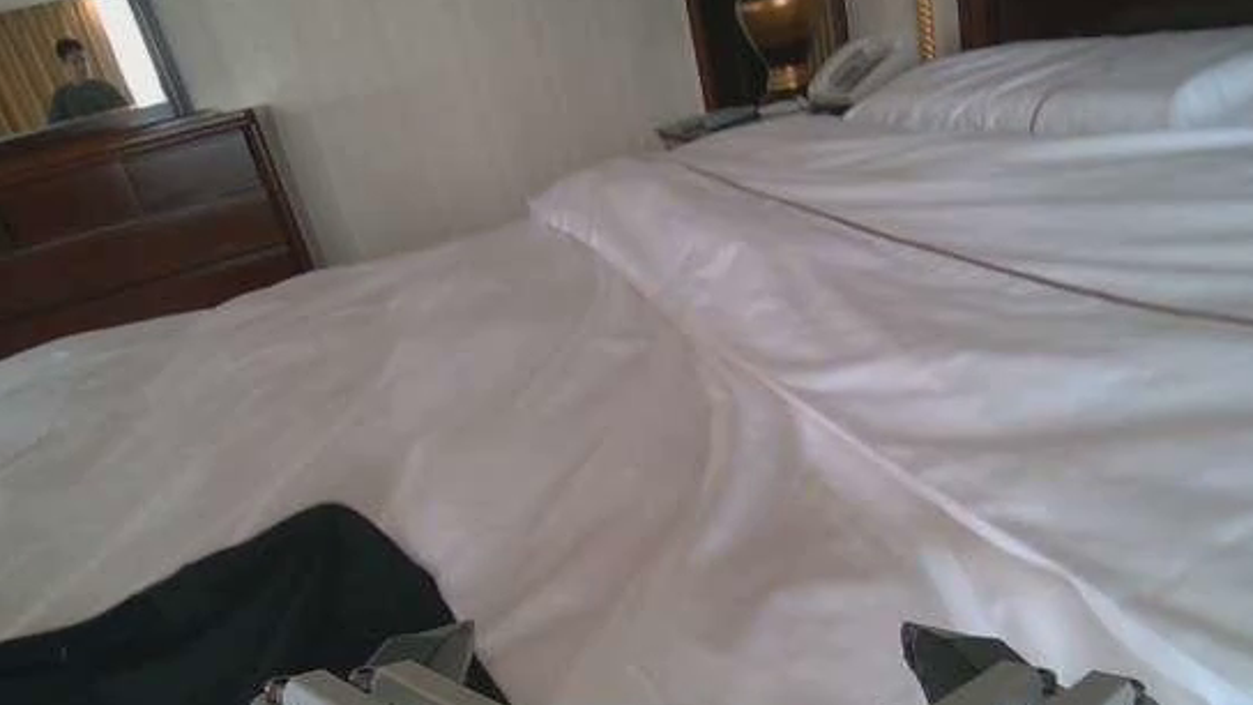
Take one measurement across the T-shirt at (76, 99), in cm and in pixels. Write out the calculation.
Actual size ≈ 21.2 cm
Edge pixels: (52, 106), (119, 89)
Size in the image = √((119 − 52)² + (106 − 89)²) = 69 px
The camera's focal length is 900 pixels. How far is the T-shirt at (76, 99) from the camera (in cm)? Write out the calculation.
Depth = focal length × actual size / size in the image = 900 × 21.2 / 69 = 276.5 cm
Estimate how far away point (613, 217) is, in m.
1.135
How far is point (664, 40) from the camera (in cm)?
338.4
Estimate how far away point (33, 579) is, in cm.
63.2
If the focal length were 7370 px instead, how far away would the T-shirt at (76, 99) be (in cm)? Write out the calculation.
Depth = focal length × actual size / size in the image = 7370 × 21.2 / 69 = 2264.4 cm
